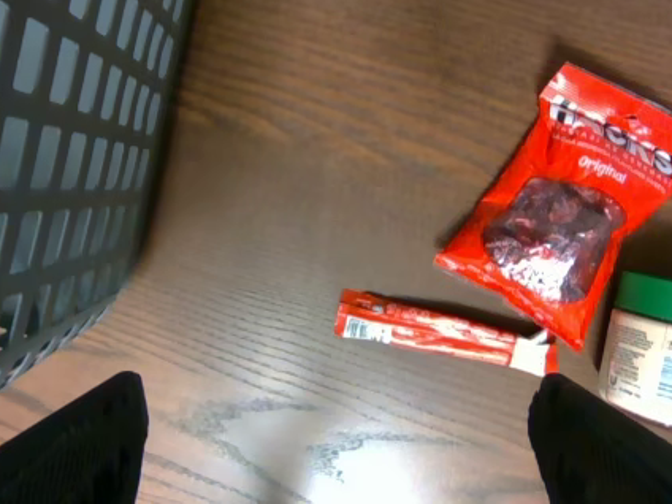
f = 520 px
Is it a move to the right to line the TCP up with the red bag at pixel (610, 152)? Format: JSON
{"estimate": true}
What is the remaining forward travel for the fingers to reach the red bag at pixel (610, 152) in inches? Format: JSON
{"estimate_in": 9.4}
